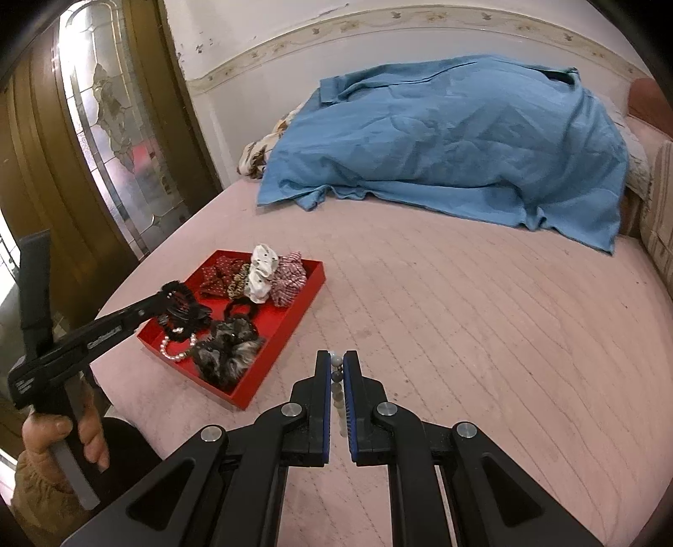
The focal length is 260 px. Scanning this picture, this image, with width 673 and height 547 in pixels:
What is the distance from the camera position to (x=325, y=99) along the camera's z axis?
690 millimetres

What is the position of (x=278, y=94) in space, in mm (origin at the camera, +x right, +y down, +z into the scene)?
(-220, -797, 814)

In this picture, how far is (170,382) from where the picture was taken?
0.30 m

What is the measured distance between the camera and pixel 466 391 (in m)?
0.23

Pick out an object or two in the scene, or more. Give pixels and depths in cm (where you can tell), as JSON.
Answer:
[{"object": "tray", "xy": [295, 320], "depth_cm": 33.5}, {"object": "glass-panelled door", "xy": [118, 134]}, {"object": "pale bead bracelet", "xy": [337, 381]}]

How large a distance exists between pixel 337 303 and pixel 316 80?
87.5 cm

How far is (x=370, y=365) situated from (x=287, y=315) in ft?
0.38

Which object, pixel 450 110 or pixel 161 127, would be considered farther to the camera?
pixel 161 127

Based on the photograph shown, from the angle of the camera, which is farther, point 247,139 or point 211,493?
point 247,139

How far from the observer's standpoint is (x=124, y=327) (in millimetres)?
136

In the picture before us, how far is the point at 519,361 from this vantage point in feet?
0.79

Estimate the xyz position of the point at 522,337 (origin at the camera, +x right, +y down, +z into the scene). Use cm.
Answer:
(24.2, 6.0, 26.0)

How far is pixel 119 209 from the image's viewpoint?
0.75 metres

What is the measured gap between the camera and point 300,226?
545mm

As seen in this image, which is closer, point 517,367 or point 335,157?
point 517,367

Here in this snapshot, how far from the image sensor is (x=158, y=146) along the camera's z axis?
2.690ft

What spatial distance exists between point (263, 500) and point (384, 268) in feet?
1.25

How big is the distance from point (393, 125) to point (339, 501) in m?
0.68
